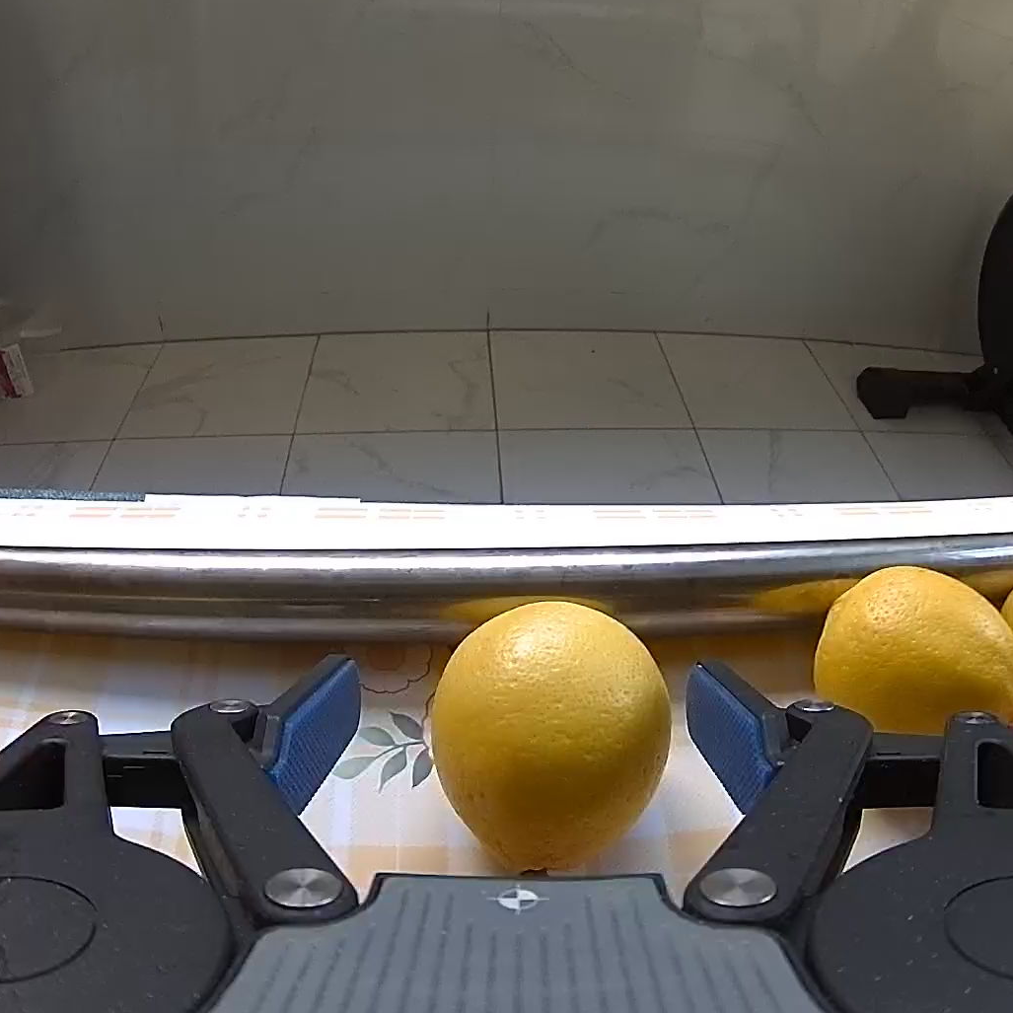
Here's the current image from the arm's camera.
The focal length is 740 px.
Which way would a fan aimed from the long steel tube near 336,585 at the big yellow citrus near 550,733 push the air, left or right as seen by the camera? right
Which way, right or left in the camera's view, would the long steel tube near 336,585 move if kicked on the side turned away from the big yellow citrus near 550,733? right
